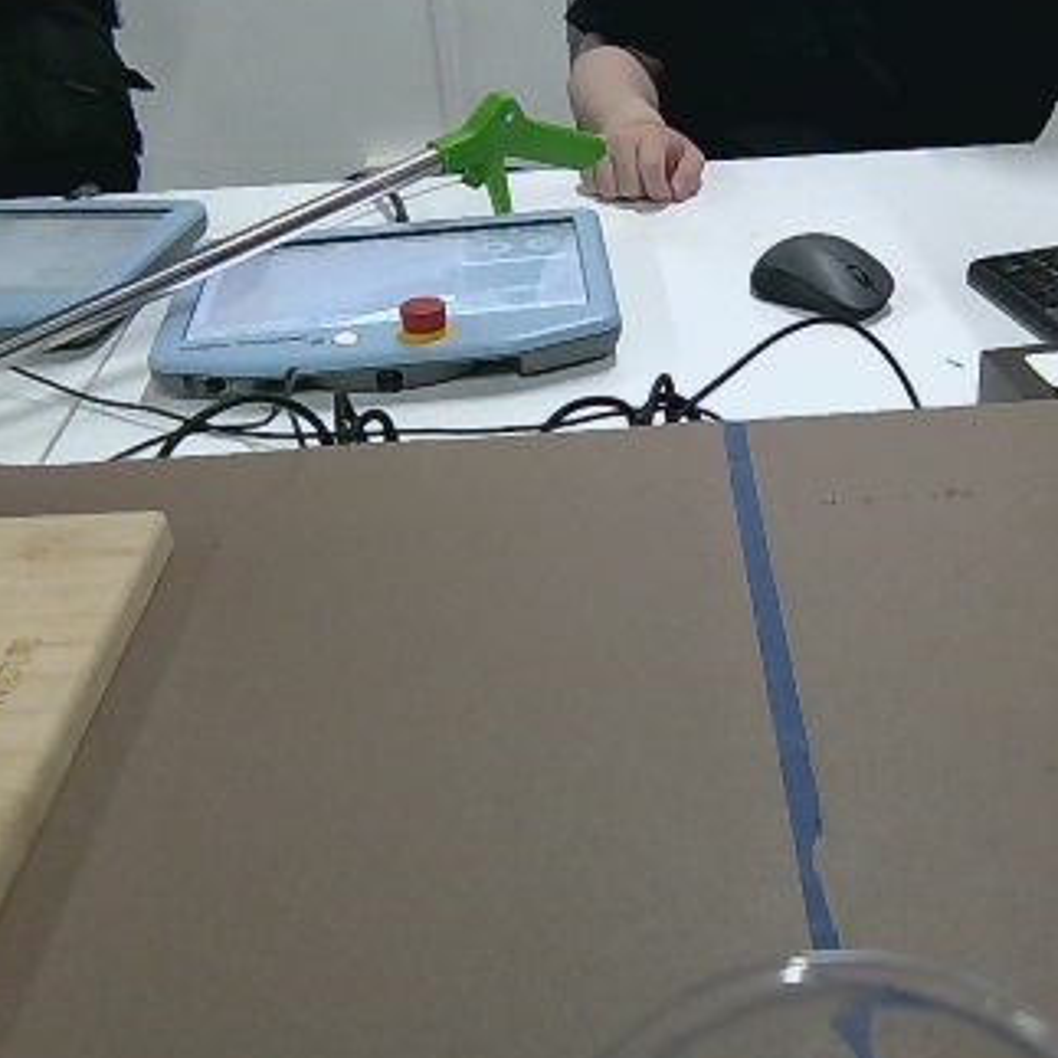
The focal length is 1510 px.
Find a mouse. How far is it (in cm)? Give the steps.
Pixel: (817, 273)
Edge pixels: (762, 257), (892, 292)
Size in pixels = √((892 − 762)² + (292 − 257)²) = 135 px
Physical size ≈ 9.5 cm
Distance = focal length × physical size ÷ size in pixels = 1510 × 9.5 ÷ 135 = 106.3 cm
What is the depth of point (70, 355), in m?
1.012
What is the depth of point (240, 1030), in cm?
39.7
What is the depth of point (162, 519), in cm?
59.2
